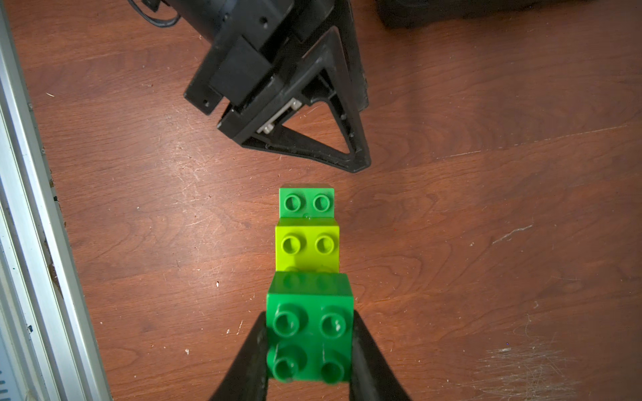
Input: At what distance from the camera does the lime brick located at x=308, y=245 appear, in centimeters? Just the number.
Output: 9.7
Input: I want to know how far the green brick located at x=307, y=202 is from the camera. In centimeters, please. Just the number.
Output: 10.8
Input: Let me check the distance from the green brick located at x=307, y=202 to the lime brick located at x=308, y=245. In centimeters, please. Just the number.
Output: 2.0
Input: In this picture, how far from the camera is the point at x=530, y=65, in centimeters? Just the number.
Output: 25.6
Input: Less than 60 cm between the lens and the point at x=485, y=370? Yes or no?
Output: yes
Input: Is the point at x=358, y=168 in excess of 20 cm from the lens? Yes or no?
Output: no
